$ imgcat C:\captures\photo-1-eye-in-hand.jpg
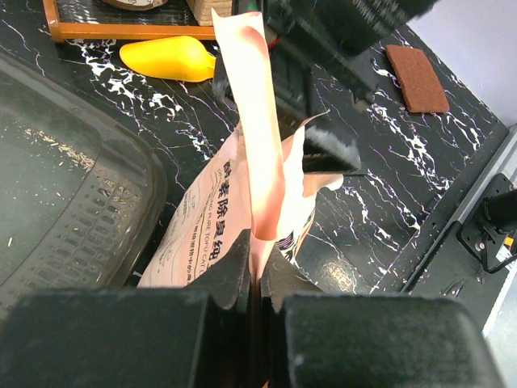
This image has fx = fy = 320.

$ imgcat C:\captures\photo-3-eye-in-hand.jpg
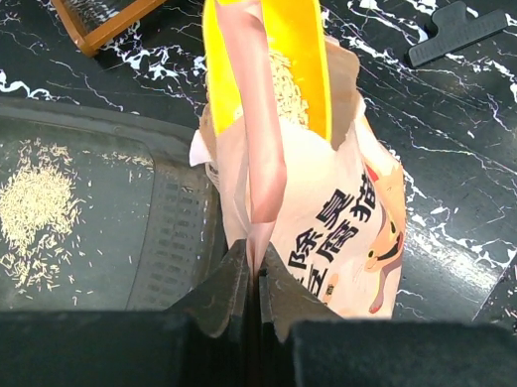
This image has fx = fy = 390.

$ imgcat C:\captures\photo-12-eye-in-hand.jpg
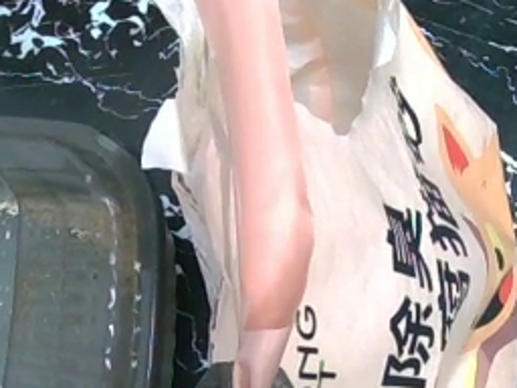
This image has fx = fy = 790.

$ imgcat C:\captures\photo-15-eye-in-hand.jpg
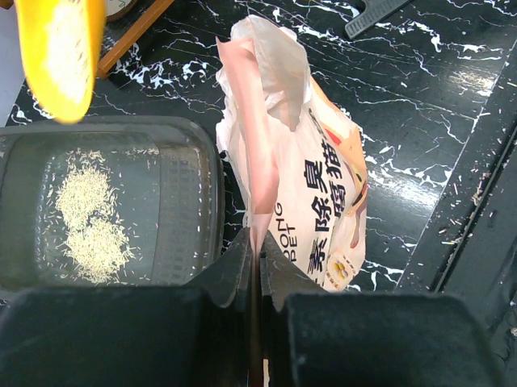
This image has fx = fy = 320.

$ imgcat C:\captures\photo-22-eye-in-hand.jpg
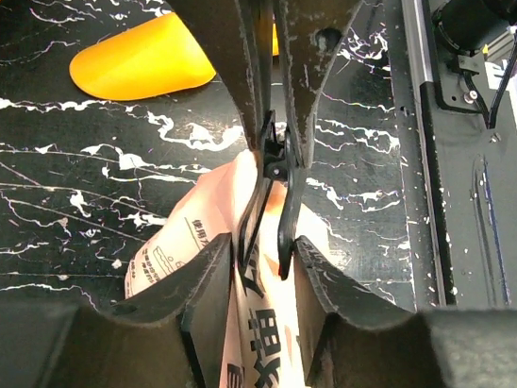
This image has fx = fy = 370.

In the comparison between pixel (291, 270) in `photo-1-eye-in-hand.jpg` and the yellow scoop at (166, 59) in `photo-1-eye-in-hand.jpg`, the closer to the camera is pixel (291, 270) in `photo-1-eye-in-hand.jpg`.
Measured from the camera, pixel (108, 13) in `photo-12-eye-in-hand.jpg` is 19.8 inches away.
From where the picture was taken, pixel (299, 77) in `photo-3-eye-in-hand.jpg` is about 7.7 inches away.
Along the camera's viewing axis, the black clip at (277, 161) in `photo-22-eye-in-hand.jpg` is 6.0 inches out.
